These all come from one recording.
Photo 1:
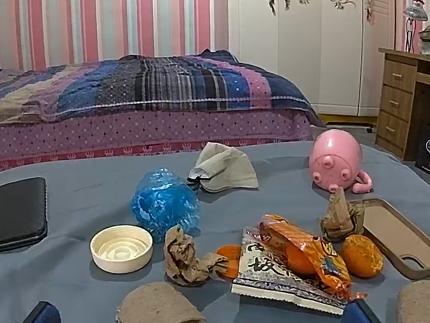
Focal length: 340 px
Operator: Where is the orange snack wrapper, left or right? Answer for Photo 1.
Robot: Right
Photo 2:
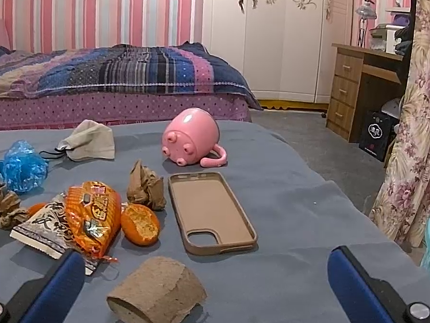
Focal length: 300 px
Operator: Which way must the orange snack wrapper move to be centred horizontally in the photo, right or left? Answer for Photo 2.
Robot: Right
